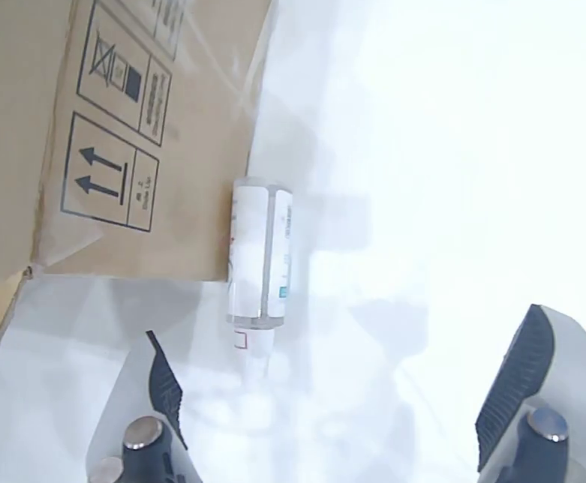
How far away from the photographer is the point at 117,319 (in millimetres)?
303

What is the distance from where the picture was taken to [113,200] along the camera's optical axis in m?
0.159

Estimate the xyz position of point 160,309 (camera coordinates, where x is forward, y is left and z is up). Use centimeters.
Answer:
(29.5, 10.5, -5.8)

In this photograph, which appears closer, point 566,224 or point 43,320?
point 566,224

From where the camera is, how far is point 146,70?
170 millimetres

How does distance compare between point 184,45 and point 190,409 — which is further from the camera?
point 190,409

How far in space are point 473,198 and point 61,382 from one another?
0.352 metres

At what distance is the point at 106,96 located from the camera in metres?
0.149

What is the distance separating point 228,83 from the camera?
24.1 centimetres

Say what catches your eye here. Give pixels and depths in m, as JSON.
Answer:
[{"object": "big brown cardboard box", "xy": [73, 49], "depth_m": 0.133}, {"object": "white label", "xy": [259, 251], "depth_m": 0.241}, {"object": "white counter", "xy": [522, 124], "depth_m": 0.243}]

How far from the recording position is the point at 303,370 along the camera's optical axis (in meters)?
0.262

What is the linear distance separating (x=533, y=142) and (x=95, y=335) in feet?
1.183

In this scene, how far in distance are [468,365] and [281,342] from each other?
0.138 metres

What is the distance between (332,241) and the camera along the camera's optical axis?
0.873 feet

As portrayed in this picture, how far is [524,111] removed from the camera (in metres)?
0.243

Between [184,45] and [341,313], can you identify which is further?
[341,313]

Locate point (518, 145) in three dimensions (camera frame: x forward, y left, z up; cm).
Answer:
(24.2, -15.2, 6.6)

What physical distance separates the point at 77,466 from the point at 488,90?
43.2cm
